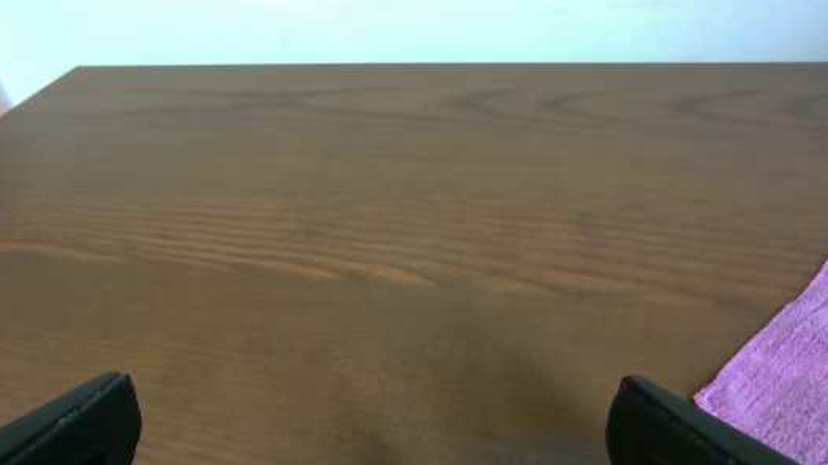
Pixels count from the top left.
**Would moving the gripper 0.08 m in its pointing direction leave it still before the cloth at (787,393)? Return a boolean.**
True

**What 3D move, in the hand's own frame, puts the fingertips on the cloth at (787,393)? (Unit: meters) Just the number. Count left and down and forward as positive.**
-0.205, 0.112, 0.116

